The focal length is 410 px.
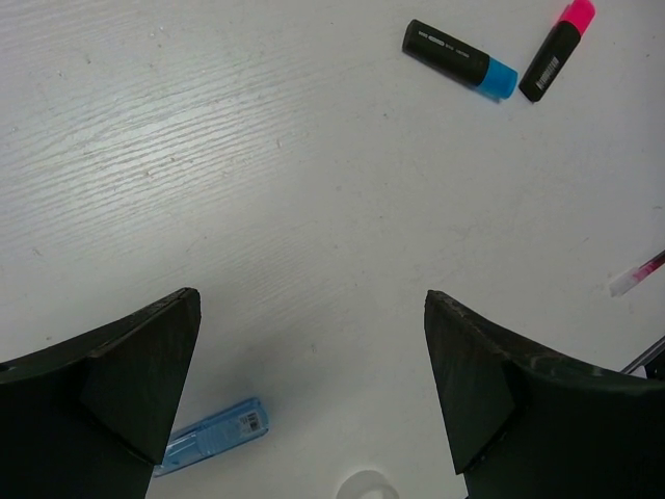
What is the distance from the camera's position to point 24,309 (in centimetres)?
24.1

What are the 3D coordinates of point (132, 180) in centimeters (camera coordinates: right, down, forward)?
(-12.2, -4.6, 25.8)

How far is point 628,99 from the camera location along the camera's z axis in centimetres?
41.7

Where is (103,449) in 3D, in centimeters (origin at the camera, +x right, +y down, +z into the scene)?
(-4.8, 4.2, 8.7)

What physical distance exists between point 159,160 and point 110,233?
0.06 m

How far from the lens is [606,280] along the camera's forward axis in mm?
421

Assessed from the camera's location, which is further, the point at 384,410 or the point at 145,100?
the point at 384,410

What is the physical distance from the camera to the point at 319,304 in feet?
1.01

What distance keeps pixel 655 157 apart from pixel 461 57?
0.913 ft

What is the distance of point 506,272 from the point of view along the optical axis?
0.37 m

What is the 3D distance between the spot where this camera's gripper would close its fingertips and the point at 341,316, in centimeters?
17.0

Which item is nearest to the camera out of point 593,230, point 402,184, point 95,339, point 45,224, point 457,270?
point 95,339

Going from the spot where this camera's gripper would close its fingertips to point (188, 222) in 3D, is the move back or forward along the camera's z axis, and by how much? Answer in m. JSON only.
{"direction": "forward", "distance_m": 0.123}

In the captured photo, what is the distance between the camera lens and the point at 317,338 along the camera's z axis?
1.017 ft

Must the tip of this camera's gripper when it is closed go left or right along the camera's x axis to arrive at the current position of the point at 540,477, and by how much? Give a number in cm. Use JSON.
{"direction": "right", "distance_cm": 4.3}

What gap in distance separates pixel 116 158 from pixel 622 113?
1.557ft

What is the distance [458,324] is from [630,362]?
46.0cm

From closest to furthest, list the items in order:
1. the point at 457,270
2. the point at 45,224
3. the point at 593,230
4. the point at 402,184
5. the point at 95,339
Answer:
the point at 95,339, the point at 45,224, the point at 402,184, the point at 457,270, the point at 593,230

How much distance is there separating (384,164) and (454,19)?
5.52 inches

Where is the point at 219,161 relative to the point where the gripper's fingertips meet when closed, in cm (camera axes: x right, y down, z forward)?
(-6.6, -7.9, 12.7)

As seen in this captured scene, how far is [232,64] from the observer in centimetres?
27.6

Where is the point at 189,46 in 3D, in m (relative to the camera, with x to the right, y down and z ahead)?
(-0.089, -0.136, 0.265)

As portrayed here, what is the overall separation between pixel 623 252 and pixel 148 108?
0.47 m

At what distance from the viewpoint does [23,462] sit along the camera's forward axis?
0.218 ft

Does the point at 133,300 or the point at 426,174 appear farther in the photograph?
the point at 426,174

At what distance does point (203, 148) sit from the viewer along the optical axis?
272 millimetres

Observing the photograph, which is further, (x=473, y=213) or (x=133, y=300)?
(x=473, y=213)
